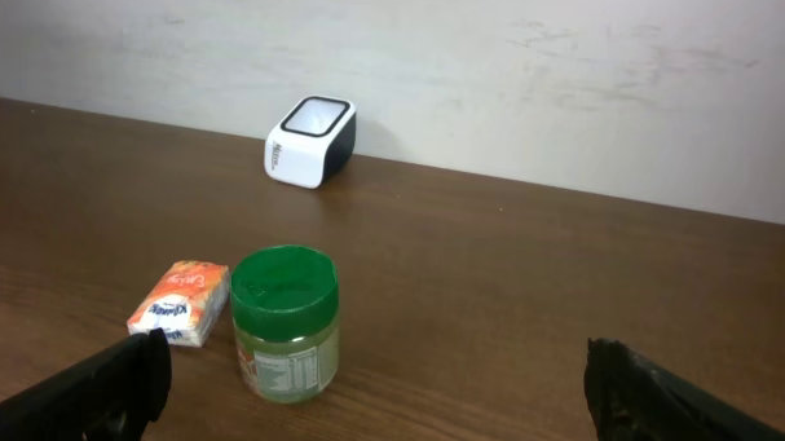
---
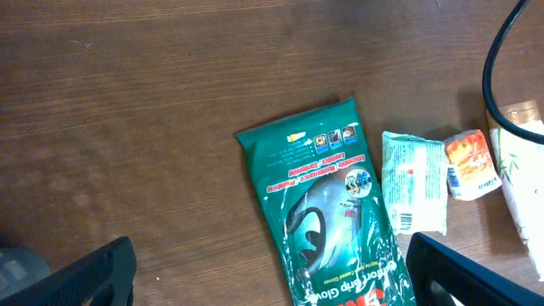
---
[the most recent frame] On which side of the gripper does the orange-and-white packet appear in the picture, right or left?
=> Right
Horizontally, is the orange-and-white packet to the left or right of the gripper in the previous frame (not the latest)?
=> Left
